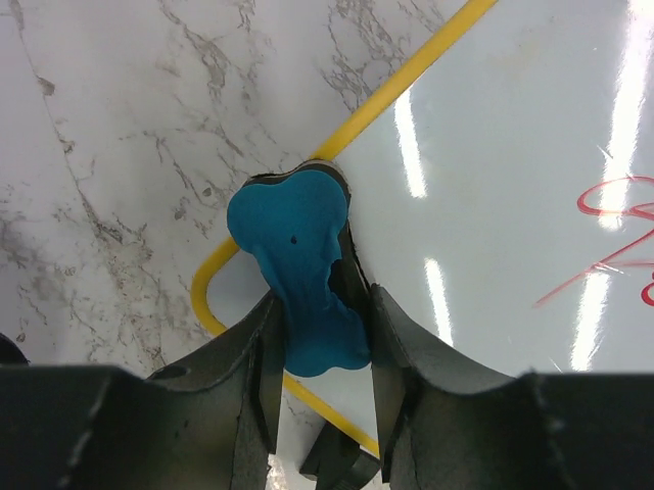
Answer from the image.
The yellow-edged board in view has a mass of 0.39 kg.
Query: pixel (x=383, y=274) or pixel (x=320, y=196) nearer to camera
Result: pixel (x=320, y=196)
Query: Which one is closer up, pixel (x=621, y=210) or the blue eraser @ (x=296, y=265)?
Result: the blue eraser @ (x=296, y=265)
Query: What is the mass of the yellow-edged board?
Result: The yellow-edged board has a mass of 0.39 kg.
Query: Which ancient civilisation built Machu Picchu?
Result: Machu Picchu was built by the Inca.
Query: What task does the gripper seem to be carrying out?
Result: It seems to be handling an eraser, probably to wipe marks off a whiteboard.
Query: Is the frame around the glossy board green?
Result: No, it's yellow.
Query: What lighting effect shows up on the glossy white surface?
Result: Bright streaks of reflected light
